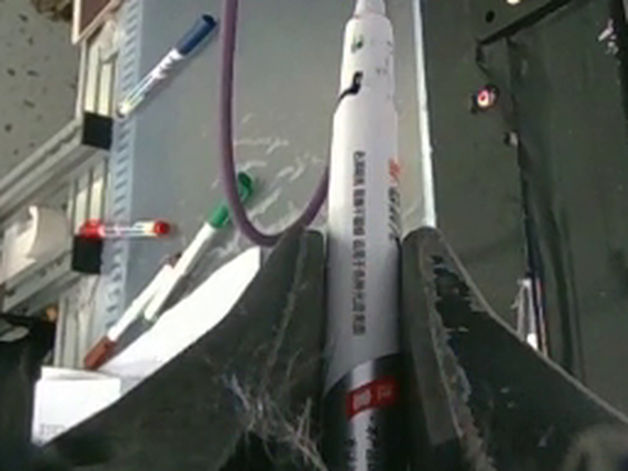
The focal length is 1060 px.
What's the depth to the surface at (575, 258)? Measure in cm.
45.2cm
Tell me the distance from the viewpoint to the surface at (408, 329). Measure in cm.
11.7cm
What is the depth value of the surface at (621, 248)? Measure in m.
0.431m
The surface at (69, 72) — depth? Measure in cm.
235.1cm
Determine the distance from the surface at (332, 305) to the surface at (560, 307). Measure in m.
0.339m
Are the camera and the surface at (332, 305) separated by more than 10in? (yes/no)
no
